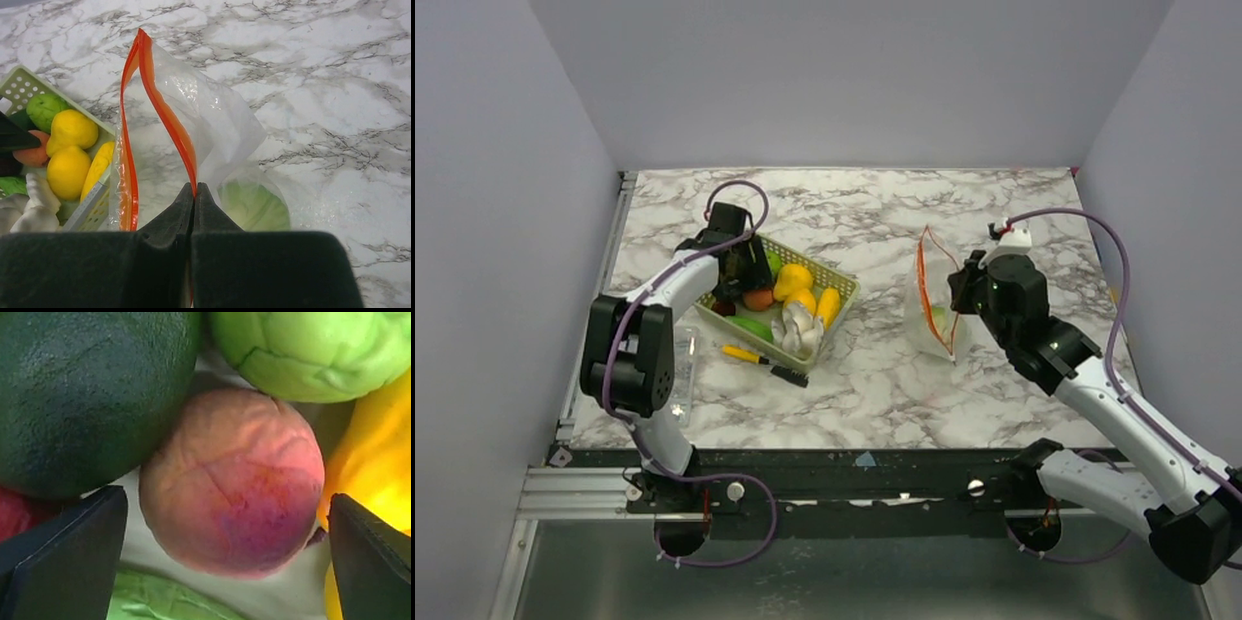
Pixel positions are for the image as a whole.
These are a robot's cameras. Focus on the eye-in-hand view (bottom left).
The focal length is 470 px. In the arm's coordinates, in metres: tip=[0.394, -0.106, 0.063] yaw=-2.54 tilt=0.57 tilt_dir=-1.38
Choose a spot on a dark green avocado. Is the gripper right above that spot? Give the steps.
Dark green avocado: at (86, 333)
Going straight down, the gripper lands at: (224, 505)
Gap right in the image ≈ -0.036 m
Gap up in the image ≈ 0.056 m
Image right, in the arm's axes = (cos(yaw), sin(yaw)) = (cos(-2.54), sin(-2.54)) = (-0.824, -0.566)
Image up, in the arm's axes = (-sin(yaw), cos(yaw)) = (0.566, -0.824)
Move = gap right · image right + gap up · image up = -0.036 · (-0.824, -0.566) + 0.056 · (0.566, -0.824) = (0.061, -0.026) m
Goal = tip + move = (0.394, -0.106) + (0.061, -0.026) = (0.455, -0.132) m
Length of the move = √(0.061² + (-0.026)²) = 0.066 m
Lined up (within 0.02 m)? 0.066 ≥ 0.02, so no
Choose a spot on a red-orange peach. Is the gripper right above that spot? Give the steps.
Red-orange peach: at (232, 479)
Going straight down, the gripper lands at: (224, 505)
Gap right in the image ≈ -0.001 m
Gap up in the image ≈ 0.016 m
Image right, in the arm's axes = (cos(yaw), sin(yaw)) = (cos(-2.54), sin(-2.54)) = (-0.824, -0.566)
Image up, in the arm's axes = (-sin(yaw), cos(yaw)) = (0.566, -0.824)
Move = gap right · image right + gap up · image up = -0.001 · (-0.824, -0.566) + 0.016 · (0.566, -0.824) = (0.010, -0.013) m
Goal = tip + move = (0.394, -0.106) + (0.010, -0.013) = (0.404, -0.119) m
Length of the move = √(0.010² + (-0.013)²) = 0.016 m
Lined up (within 0.02 m)? 0.016 < 0.02, so yes
